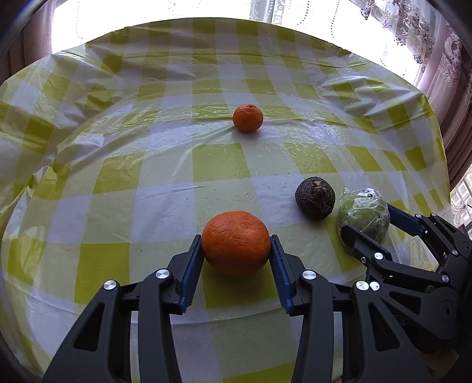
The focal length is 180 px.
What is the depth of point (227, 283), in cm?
11.8
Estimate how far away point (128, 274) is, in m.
0.110
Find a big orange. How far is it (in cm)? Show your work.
Pixel: (236, 242)
Opposite edges: (203, 253), (269, 235)
Size in pixels = √((269 - 203)² + (253 - 235)²) = 68 px
Actual size ≈ 4.0 cm
Distance = focal length × actual size / size in pixels = 180 × 4.0 / 68 = 10.6 cm
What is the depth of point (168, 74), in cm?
30.4
